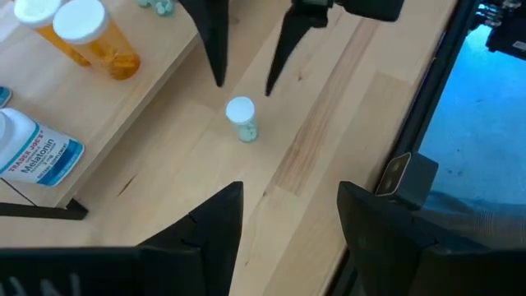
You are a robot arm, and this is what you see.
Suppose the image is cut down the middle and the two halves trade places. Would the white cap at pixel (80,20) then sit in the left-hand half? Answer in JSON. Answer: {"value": "no"}
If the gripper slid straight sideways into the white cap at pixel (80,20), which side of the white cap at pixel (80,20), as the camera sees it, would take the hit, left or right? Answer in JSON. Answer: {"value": "right"}
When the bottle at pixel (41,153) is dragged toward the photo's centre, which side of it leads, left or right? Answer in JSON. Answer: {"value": "right"}
